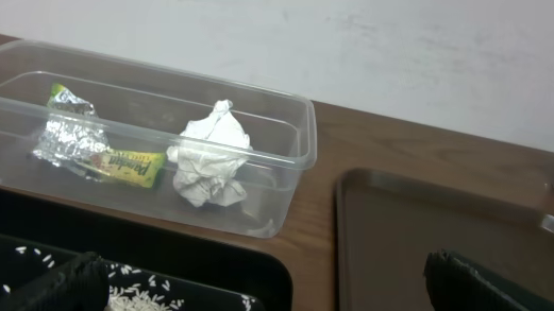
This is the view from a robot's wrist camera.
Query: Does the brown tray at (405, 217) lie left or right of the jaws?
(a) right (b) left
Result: a
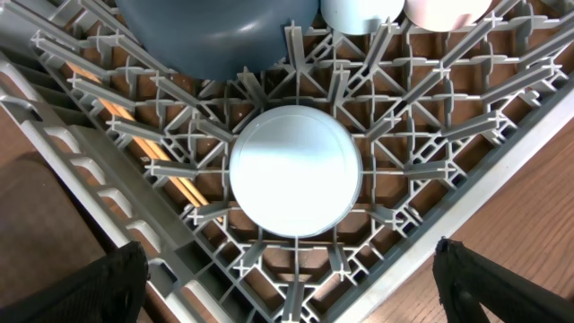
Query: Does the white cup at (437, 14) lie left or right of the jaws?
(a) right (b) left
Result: a
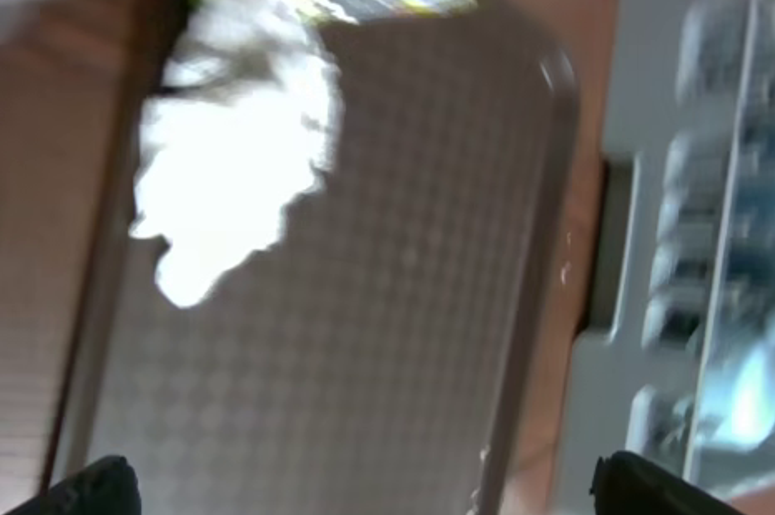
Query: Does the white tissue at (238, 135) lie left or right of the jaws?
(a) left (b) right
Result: a
